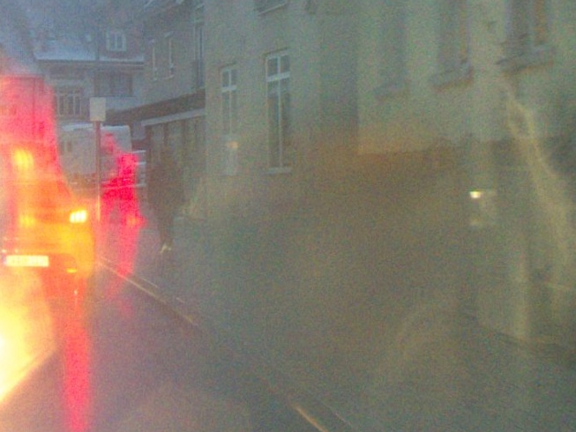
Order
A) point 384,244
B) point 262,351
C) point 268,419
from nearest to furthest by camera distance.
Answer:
point 268,419, point 262,351, point 384,244

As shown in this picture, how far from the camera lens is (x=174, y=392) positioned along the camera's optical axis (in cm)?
993

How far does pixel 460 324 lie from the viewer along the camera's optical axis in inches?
510

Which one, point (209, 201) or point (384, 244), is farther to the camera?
point (209, 201)

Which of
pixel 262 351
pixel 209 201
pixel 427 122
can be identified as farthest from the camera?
pixel 209 201

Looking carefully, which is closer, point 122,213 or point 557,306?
point 557,306

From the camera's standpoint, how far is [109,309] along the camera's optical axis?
15.6m

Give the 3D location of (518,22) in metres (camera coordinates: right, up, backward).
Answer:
(2.57, 2.08, -16.32)

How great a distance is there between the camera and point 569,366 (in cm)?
1034

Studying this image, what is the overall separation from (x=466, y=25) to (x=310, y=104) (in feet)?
34.5

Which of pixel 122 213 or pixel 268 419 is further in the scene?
pixel 122 213

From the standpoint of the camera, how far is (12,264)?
15.6 m

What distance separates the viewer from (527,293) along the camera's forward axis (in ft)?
39.7

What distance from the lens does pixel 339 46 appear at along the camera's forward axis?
2839 centimetres

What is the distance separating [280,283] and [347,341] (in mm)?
5641

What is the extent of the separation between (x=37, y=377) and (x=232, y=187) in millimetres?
18430

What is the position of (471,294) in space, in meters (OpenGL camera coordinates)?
(1.72, -0.71, -13.85)

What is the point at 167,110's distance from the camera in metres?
52.6

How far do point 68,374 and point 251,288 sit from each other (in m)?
2.58

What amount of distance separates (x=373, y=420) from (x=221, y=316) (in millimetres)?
5843

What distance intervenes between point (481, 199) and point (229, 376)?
3.32m

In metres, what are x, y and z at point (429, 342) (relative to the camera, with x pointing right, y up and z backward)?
(1.13, -0.98, -11.79)

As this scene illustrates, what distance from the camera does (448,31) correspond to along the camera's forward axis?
1845cm
